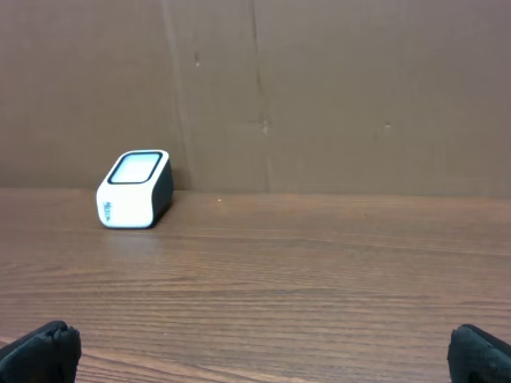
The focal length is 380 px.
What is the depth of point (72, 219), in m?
0.618
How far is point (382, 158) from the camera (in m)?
0.589
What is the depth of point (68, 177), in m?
0.774
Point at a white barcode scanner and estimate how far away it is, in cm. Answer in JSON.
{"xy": [134, 190], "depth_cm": 54.9}
